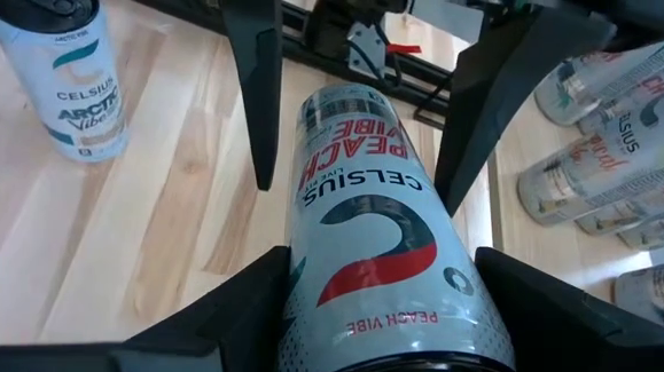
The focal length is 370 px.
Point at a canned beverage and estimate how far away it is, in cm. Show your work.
Pixel: (637, 156)
Endpoints: (616, 120), (653, 188)
Apparent size = √((653 - 616)² + (188 - 120)²) = 77 px
True size ≈ 5.3 cm
Depth = focal length × true size / apparent size = 370 × 5.3 / 77 = 25.5 cm
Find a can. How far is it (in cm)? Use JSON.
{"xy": [51, 32], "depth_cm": 20.4}
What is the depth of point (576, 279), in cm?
31.5
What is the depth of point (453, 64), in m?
0.603
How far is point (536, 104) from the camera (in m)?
0.394
